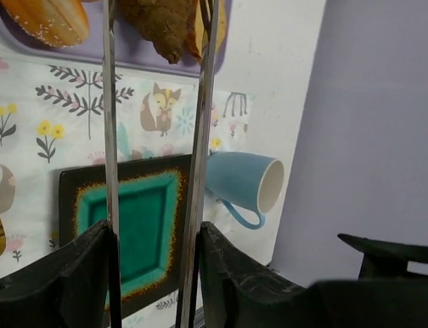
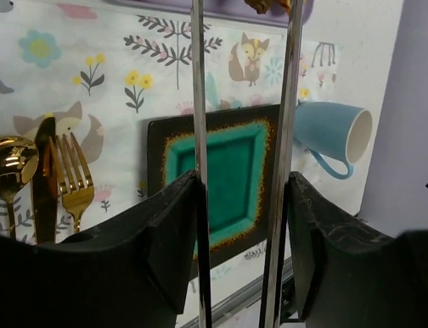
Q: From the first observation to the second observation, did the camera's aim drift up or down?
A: down
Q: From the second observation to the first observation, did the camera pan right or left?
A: right
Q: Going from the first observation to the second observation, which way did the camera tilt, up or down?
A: down
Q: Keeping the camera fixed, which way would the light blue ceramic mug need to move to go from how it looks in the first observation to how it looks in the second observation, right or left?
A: right
